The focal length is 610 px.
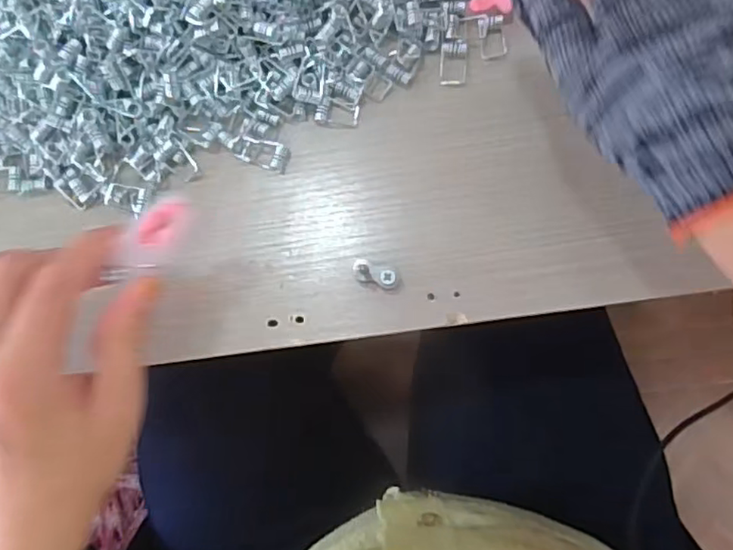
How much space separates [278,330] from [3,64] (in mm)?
202

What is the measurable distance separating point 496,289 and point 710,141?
12.5 centimetres

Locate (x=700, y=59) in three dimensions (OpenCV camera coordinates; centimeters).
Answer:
(11.7, -7.5, 21.0)

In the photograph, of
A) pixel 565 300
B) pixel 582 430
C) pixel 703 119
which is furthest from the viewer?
pixel 582 430

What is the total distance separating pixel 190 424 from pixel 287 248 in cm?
28.1

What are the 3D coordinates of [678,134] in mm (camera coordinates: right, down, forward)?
(112, -51, 216)

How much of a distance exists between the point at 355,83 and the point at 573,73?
0.401 ft

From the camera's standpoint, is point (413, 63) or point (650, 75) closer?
point (650, 75)

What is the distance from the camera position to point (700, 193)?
8.60 inches

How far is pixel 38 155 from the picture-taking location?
326 mm

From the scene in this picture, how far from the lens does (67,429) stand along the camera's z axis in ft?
0.80

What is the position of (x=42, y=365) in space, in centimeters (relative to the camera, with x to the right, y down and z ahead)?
(-12.6, 3.5, 23.7)

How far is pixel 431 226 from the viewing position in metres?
0.32

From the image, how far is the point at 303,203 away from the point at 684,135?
0.605 ft

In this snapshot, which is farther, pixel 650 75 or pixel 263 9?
pixel 263 9

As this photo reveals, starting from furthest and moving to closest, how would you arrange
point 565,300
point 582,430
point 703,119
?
1. point 582,430
2. point 565,300
3. point 703,119

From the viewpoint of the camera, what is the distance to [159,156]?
0.32 m

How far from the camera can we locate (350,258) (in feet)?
1.05

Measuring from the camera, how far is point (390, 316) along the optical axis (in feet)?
1.03

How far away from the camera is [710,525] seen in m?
0.99

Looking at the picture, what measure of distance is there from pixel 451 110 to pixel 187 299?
0.568ft

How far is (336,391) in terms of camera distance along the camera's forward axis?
1.852 ft

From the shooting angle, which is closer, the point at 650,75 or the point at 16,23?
the point at 650,75
